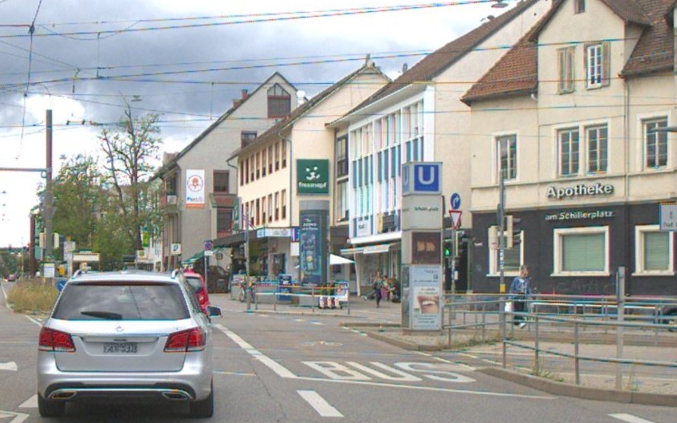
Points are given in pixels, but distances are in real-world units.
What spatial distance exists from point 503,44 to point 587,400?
1898 inches

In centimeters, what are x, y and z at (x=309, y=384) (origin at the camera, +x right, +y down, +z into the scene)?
(-39, 221, 1731)

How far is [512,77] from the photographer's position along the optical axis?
182 ft

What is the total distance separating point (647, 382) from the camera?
1849cm

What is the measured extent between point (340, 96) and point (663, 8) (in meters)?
29.7

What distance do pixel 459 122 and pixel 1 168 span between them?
22296 mm

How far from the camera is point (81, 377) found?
11882 millimetres

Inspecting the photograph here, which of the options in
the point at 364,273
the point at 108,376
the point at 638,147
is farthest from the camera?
the point at 364,273

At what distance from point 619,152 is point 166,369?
4115 cm

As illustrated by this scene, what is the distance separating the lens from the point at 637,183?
166ft

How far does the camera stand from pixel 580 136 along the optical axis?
52502 mm

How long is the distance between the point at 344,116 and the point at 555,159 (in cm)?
2259

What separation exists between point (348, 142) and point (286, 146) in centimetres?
462

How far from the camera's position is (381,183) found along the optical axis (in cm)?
7038

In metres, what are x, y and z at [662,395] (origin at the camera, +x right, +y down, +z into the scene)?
(3.88, 2.13, 16.07)

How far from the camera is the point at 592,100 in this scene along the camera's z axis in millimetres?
52186

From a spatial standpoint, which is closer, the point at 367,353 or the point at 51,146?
the point at 367,353

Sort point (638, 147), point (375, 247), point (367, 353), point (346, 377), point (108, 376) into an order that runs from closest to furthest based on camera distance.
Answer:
point (108, 376)
point (346, 377)
point (367, 353)
point (638, 147)
point (375, 247)

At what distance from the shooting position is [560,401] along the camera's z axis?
629 inches

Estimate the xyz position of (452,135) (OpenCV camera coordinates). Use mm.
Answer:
(5345, -3409, 62386)

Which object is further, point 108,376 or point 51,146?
point 51,146

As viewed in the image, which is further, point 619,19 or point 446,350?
point 619,19

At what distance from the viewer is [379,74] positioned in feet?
261
